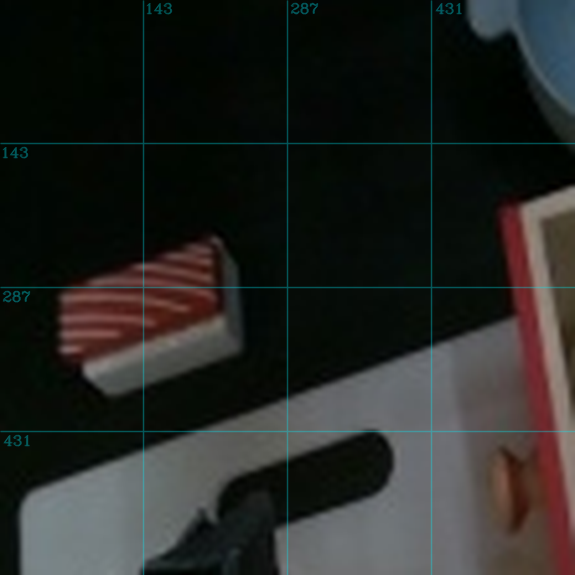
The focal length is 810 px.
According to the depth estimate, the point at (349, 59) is 44.5cm from the camera.
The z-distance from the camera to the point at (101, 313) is 41.1cm.
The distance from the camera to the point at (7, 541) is 41.5cm.
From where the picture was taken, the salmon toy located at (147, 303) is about 40.3cm away.
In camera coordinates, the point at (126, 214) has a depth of 46.1cm.
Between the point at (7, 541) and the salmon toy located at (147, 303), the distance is 11.4cm.
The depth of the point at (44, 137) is 50.4cm.
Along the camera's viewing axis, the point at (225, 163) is 45.0cm out.
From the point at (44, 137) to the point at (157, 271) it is 13.7cm.
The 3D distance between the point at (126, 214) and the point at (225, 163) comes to 5.8cm.
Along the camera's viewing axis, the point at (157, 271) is 40.7cm out.
